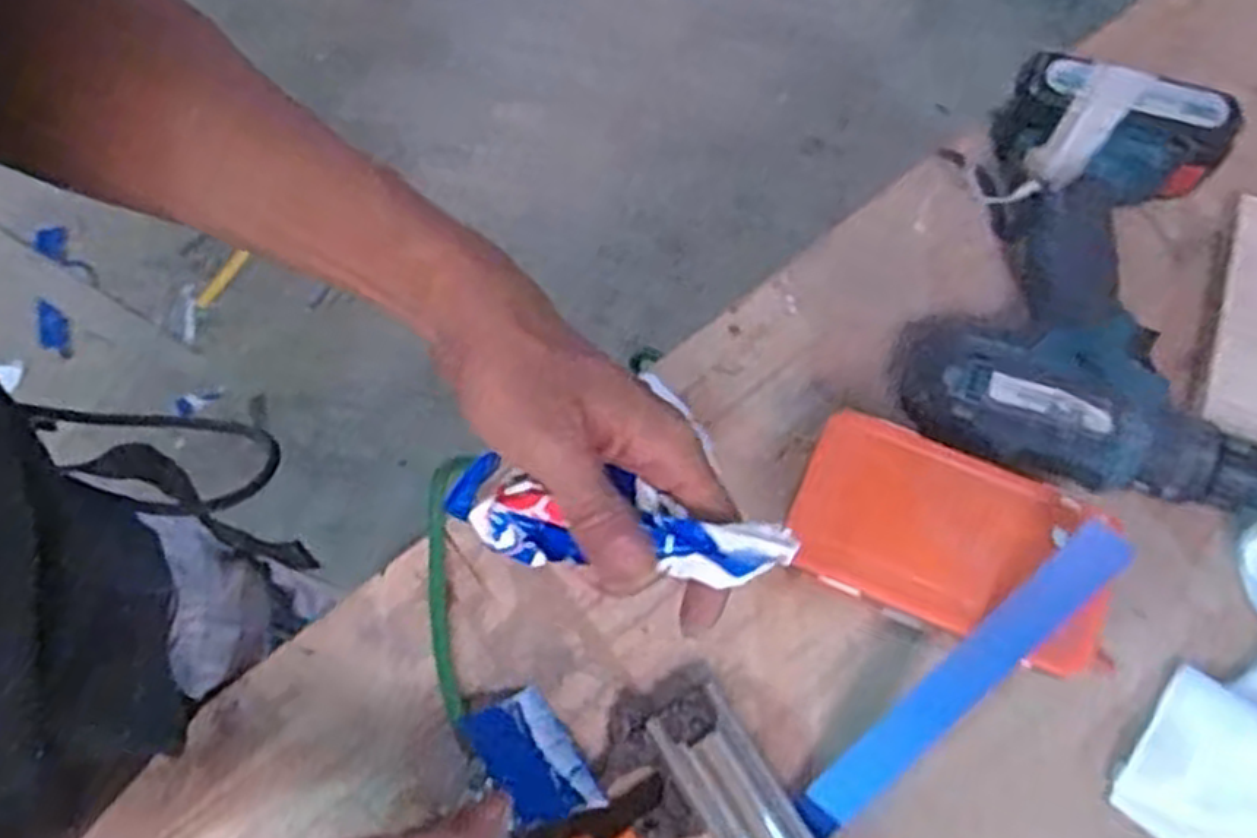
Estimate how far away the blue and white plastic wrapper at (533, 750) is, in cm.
51.6
